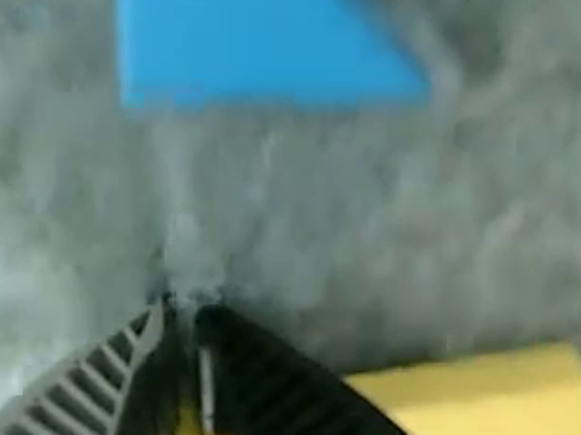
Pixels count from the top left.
Input: Find the depth of the spot at pixel 286,231. (Unit: m) No need to be exact. Number only.
Output: 0.11
Input: Report the depth value at the spot at pixel 184,220. (Unit: m) No need to be exact. Number only.
Output: 0.11
Input: Is the spot at pixel 506,413 nearer to the point the photo was taken from than the spot at pixel 131,70?
Output: nope
Input: Need to know if the spot at pixel 341,341 is further from the camera than the spot at pixel 226,48.
Output: yep
Input: What's the 3D distance the spot at pixel 286,231 to the spot at pixel 506,413? (Unit: m) No need to be exact. Number only.
Output: 0.04
Input: Range to the spot at pixel 536,16? (Unit: m) No need to be exact. Number only.
Output: 0.10
Input: Estimate how far the spot at pixel 184,220 lies from the spot at pixel 536,16 in the physical scene. (Unit: m) No need to be exact. Number only.
Output: 0.05
